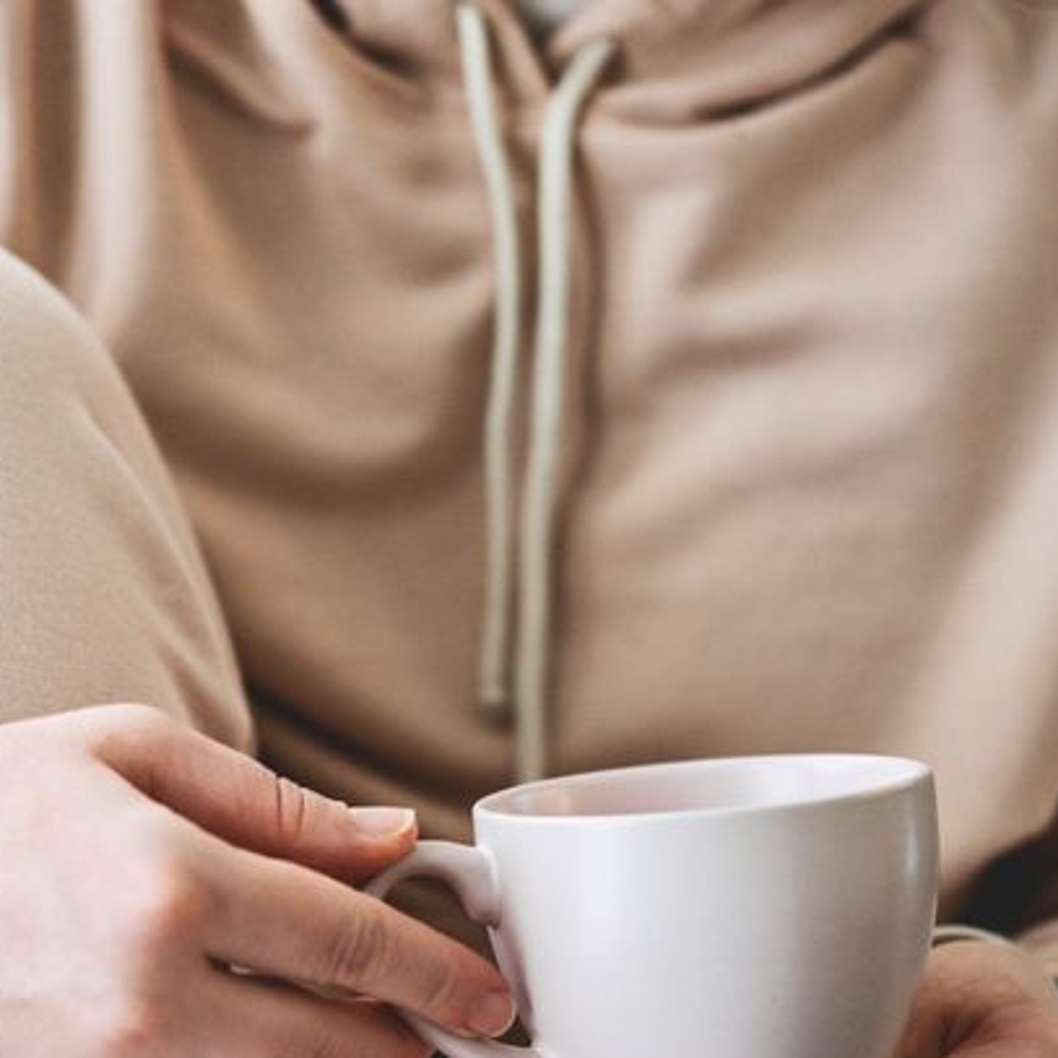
- Which of these two is further from the camera: the white ceramic mug at (x=700, y=937), the spot at pixel (x=981, y=16)?
- The spot at pixel (x=981, y=16).
- what is distance between the spot at pixel (x=721, y=89) and the white ceramic mug at (x=700, y=937)
- About 0.309 m.
- Depth to the spot at pixel (x=227, y=40), please.
- About 0.725 m.
- Tell me the distance from the viewpoint to the spot at pixel (x=669, y=323).
- About 0.723 m.
- Checking: how far is the spot at pixel (x=721, y=89) from my camera right now?
- About 0.721 m.
- What is the true 3D distance from the spot at pixel (x=669, y=323) to the spot at pixel (x=981, y=16)?
- About 0.122 m.
